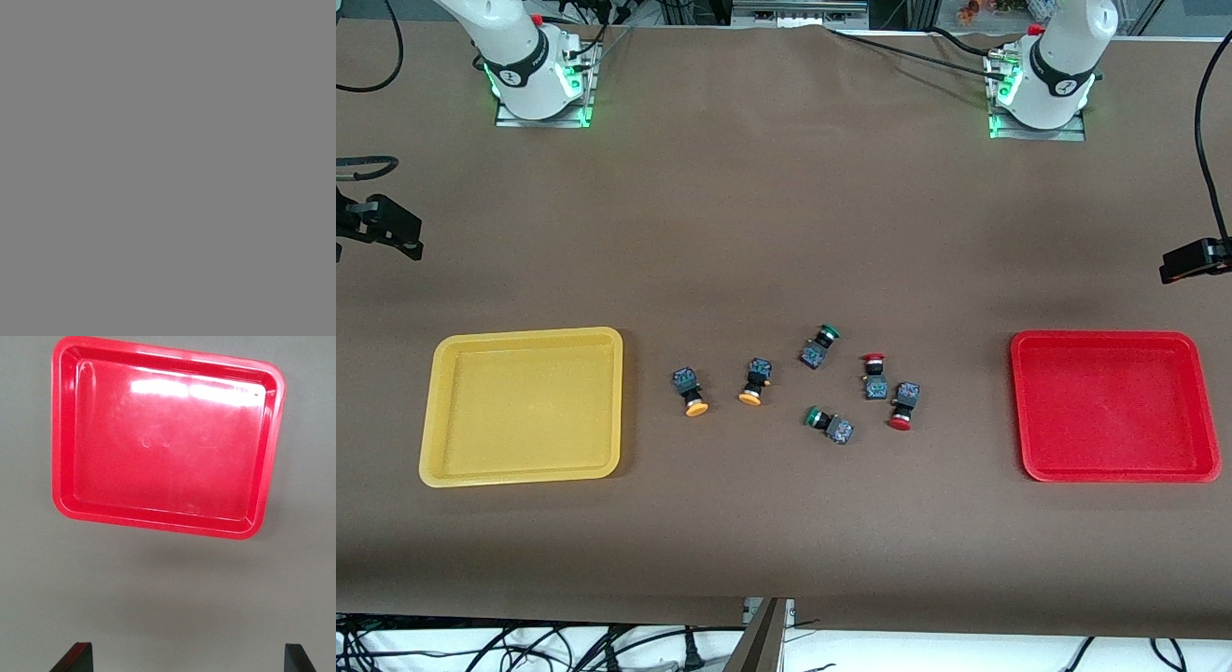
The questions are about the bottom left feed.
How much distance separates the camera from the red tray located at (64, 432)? Around 0.487 meters
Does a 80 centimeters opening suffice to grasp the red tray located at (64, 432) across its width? Yes
